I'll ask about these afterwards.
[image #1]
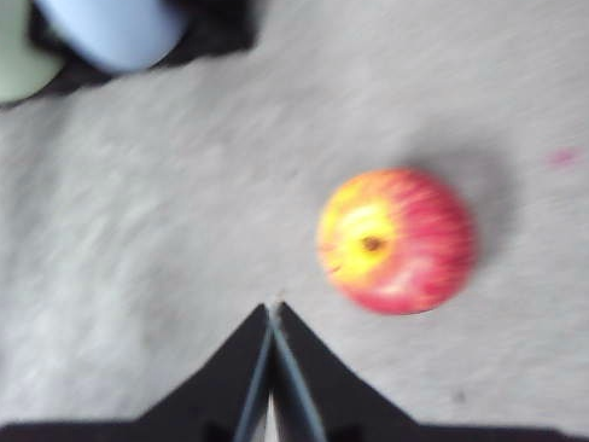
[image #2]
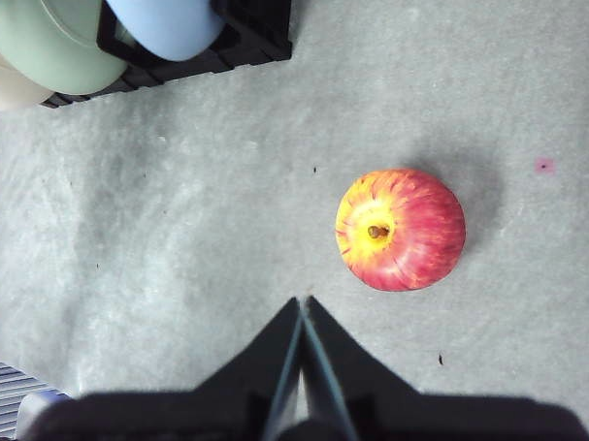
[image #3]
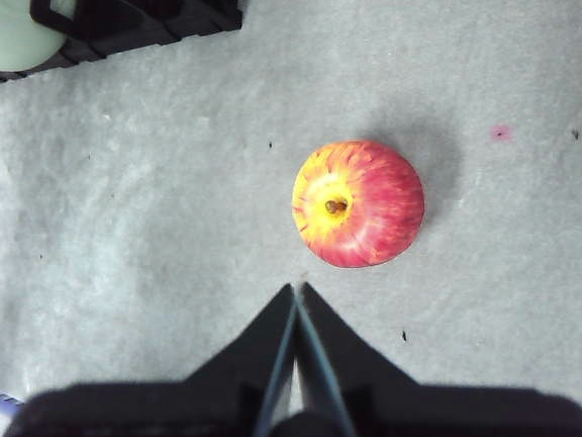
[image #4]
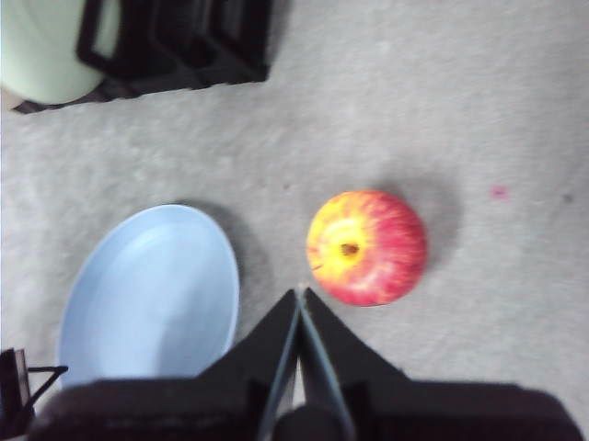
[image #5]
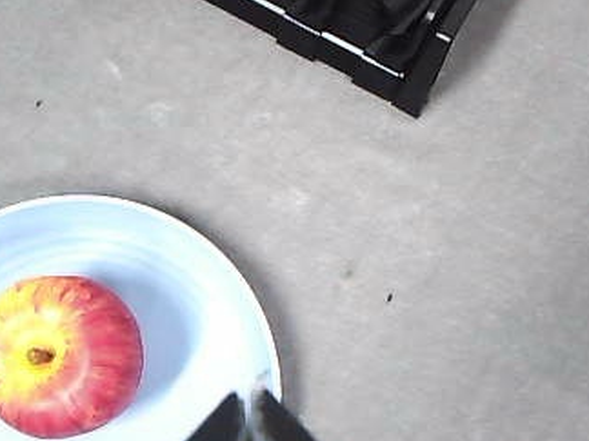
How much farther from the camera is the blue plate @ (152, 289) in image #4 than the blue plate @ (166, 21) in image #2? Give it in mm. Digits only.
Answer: 114
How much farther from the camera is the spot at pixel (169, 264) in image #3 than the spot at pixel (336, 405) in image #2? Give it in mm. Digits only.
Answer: 315
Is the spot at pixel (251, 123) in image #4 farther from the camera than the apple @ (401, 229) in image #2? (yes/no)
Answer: yes
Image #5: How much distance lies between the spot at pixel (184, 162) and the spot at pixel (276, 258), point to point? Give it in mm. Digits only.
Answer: 73
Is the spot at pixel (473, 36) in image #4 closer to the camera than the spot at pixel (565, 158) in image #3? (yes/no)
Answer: no
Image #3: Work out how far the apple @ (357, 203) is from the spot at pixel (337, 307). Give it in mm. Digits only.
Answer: 100
